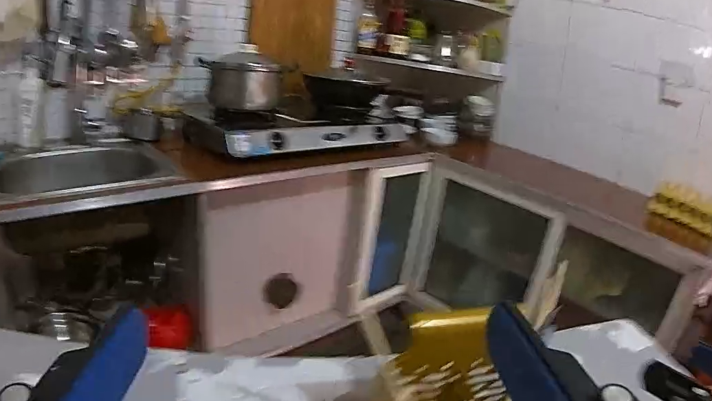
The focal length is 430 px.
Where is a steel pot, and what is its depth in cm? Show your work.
Pixel: (247, 82)
Edge pixels: (207, 92), (285, 69)
Span in pixels = √((285 − 207)² + (92 − 69)²) = 81 px
Actual span ≈ 23.9 cm
Distance from the camera = focal length × actual span ÷ span in pixels = 430 × 23.9 ÷ 81 = 126.9 cm
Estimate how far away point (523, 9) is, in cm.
167.7
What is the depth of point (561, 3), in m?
1.522
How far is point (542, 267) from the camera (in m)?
1.239
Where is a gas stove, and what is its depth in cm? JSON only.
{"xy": [297, 126], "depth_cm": 124.8}
